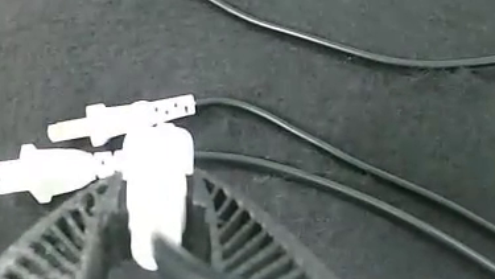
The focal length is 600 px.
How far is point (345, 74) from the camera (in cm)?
21.4
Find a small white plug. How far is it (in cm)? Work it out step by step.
Position in the image: (48, 175)
Opposite edges: (46, 203), (51, 149)
Size in pixels = √((51 - 46)² + (203 - 149)²) = 54 px
Real size ≈ 2.0 cm
Depth = focal length × real size / size in pixels = 600 × 2.0 / 54 = 22.2 cm
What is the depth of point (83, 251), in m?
0.104
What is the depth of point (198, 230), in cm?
11.9
